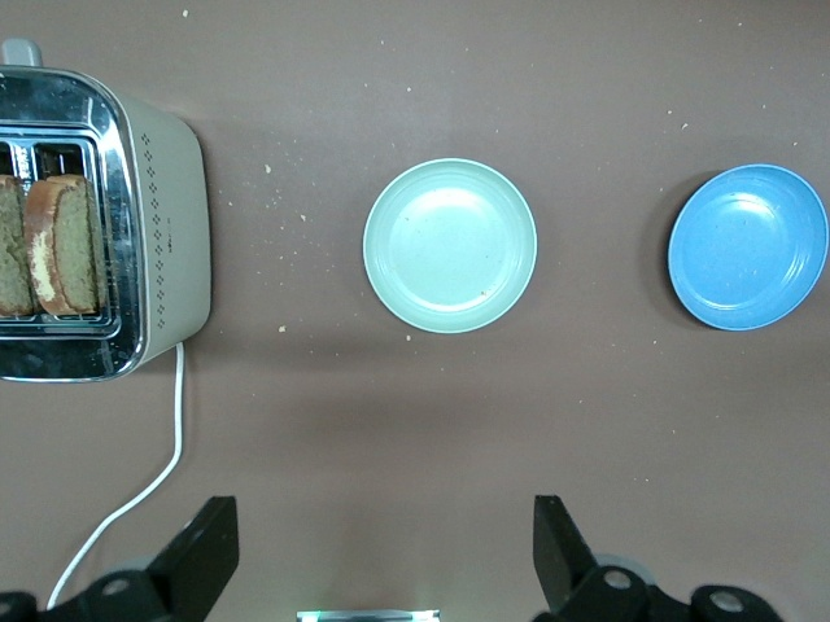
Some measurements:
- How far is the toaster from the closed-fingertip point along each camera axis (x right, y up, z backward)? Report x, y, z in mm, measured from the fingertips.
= (-258, 209, -213)
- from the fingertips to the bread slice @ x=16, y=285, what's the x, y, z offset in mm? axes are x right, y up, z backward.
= (-305, 87, -225)
